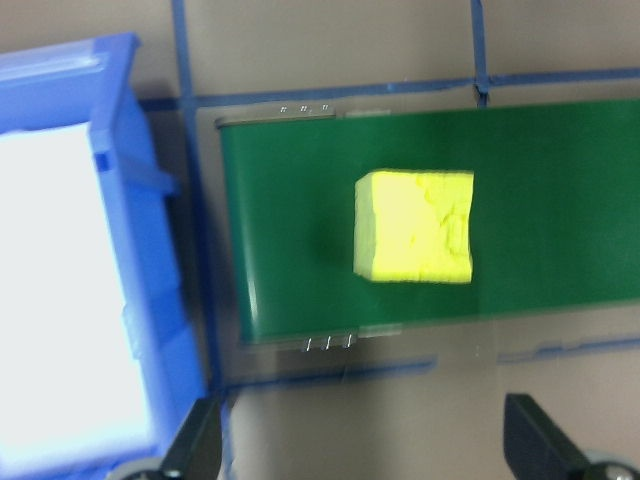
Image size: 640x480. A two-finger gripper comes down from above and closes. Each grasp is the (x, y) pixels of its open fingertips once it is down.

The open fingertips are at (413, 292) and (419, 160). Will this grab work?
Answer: Yes

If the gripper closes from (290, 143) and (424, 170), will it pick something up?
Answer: No

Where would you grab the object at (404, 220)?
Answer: [[343, 226], [471, 228]]

